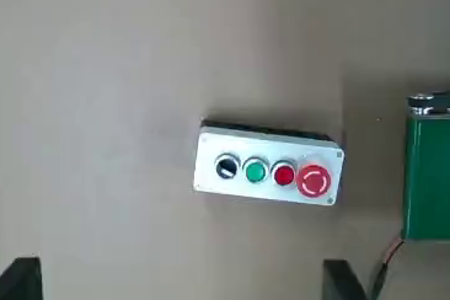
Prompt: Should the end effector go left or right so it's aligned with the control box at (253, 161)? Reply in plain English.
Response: The lateral correction needed for the control box is to the right.

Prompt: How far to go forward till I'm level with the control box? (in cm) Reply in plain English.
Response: Counting only the direction the gripper points, the control box is ahead of the jaw tips by 39 centimetres.

